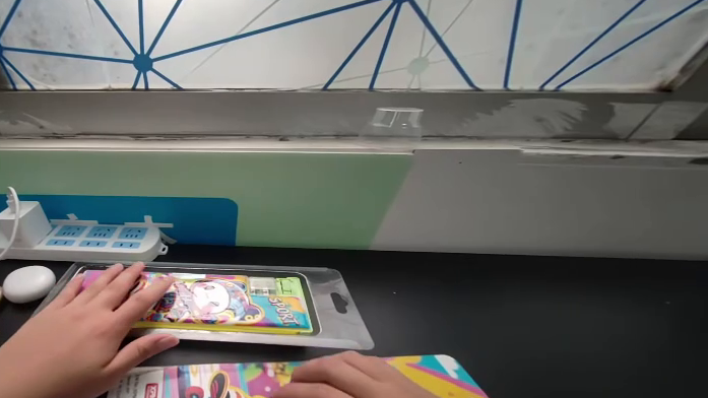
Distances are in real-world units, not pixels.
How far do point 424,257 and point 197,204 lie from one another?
0.993 feet

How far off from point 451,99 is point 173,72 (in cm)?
32.5

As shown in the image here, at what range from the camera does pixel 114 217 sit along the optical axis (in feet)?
1.138

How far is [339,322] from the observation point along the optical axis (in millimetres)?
285

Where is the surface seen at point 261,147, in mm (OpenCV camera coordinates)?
(-99, -81, 373)

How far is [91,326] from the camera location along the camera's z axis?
0.556 ft

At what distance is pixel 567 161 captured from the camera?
1.592 ft

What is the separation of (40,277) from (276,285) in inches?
9.91

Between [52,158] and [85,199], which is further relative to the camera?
[85,199]

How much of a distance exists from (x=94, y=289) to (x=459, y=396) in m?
0.314

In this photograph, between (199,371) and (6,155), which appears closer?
(199,371)

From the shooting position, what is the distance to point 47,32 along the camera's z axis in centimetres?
26.9

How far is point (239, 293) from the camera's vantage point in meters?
0.282

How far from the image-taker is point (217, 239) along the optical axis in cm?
41.3

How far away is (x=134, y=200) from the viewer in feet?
1.140

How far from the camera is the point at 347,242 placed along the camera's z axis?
453 mm

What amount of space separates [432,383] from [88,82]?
525 mm

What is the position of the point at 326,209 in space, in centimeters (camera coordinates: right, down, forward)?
(-3.0, 1.6, 42.6)

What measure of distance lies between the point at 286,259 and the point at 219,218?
117 mm

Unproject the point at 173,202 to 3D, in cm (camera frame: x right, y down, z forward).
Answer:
(-21.7, 0.1, 36.9)

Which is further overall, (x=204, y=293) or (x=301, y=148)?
(x=301, y=148)
